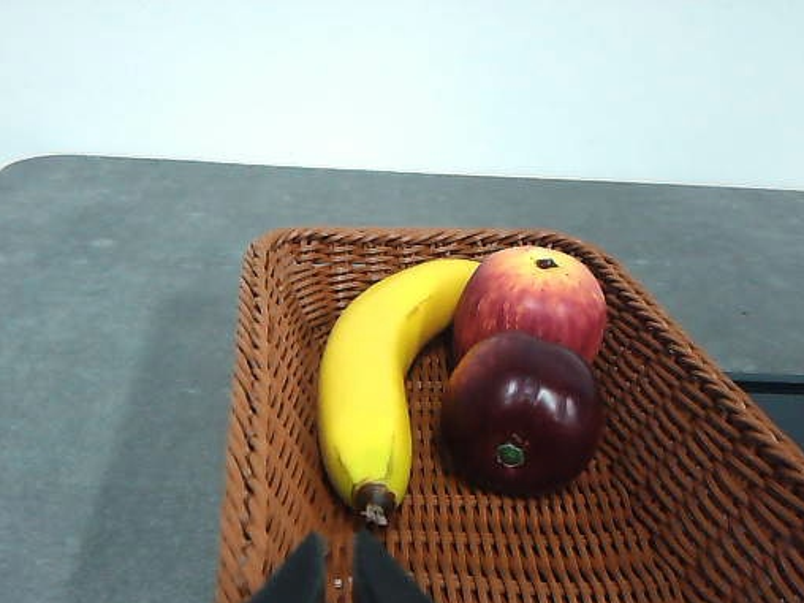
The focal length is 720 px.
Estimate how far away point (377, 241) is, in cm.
39.5
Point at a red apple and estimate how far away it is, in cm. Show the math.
Location: (537, 292)
Edge pixels: (459, 302), (605, 304)
Apparent size = √((605 − 459)² + (304 − 302)²) = 146 px
Actual size ≈ 6.6 cm
Distance from the camera = focal length × actual size / apparent size = 720 × 6.6 / 146 = 32.5 cm
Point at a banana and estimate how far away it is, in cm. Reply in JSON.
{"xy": [375, 341], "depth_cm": 32.0}
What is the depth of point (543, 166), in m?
0.717
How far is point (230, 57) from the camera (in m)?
0.653
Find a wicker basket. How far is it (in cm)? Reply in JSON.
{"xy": [656, 594], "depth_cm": 25.9}
